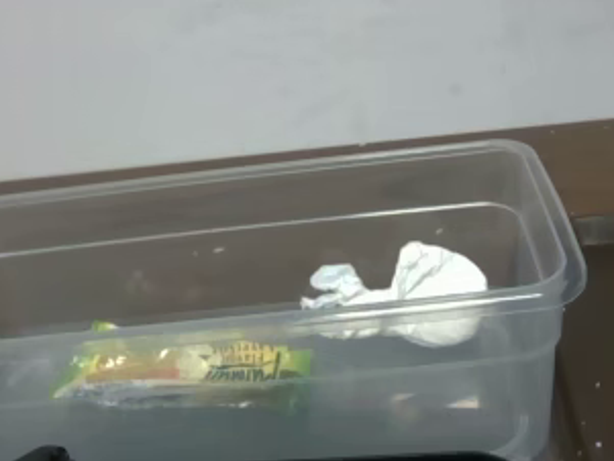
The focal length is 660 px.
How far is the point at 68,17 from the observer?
1.944 ft

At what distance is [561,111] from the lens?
584mm

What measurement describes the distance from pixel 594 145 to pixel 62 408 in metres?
0.455

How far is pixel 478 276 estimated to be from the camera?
0.335m

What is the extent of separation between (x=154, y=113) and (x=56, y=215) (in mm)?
270

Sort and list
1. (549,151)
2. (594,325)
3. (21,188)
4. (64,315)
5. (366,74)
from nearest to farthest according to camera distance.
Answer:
1. (594,325)
2. (64,315)
3. (549,151)
4. (366,74)
5. (21,188)

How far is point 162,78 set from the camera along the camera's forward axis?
2.001 feet

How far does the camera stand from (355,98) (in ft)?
1.969

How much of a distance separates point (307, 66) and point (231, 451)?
1.302 feet

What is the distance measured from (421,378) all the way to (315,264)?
0.135 metres

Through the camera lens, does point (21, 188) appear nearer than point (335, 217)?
No

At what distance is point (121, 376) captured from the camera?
0.254m

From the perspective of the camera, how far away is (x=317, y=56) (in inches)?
23.05

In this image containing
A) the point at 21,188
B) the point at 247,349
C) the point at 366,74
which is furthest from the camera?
the point at 21,188

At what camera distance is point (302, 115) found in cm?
61.3

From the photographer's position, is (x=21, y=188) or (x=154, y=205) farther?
(x=21, y=188)

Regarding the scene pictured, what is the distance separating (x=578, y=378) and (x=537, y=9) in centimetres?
35.0

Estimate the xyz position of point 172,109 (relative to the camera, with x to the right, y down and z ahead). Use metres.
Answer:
(-0.120, -0.110, 0.623)

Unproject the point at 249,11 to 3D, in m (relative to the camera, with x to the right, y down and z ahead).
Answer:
(-0.046, -0.185, 0.573)

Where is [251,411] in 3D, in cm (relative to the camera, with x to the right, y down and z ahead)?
(-2.0, 7.0, 25.7)

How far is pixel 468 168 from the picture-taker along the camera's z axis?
0.332 meters

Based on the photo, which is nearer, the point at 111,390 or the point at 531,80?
the point at 111,390

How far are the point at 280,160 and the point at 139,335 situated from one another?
1.312 feet
